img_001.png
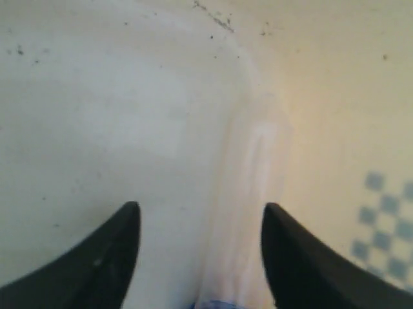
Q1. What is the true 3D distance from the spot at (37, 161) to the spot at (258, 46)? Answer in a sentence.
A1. That's roughly 0.106 m.

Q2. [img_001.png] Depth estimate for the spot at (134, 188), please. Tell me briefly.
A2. Roughly 0.133 m from the viewpoint.

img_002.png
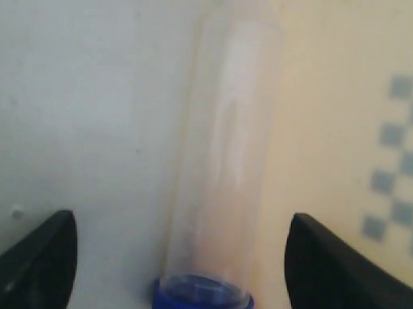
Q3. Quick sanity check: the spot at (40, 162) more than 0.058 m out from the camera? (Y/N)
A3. Y

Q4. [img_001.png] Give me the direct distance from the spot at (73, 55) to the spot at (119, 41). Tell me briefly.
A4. Roughly 0.018 m.

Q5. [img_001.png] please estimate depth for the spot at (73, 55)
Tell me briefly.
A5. 0.118 m from the camera.

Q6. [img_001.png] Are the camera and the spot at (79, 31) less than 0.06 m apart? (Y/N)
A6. N

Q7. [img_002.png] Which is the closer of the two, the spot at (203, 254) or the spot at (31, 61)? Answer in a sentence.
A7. The spot at (31, 61) is closer.

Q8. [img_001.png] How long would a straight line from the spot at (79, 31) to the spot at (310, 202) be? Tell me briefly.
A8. Looks like 0.116 m.

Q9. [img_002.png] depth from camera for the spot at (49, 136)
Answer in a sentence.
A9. I'd say 0.113 m.

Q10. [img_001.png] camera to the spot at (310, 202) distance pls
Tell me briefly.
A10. Somewhere near 0.139 m.

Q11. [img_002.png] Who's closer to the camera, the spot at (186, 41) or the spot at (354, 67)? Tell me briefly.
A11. The spot at (186, 41), it seems.

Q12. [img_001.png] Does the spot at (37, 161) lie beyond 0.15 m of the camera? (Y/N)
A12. N

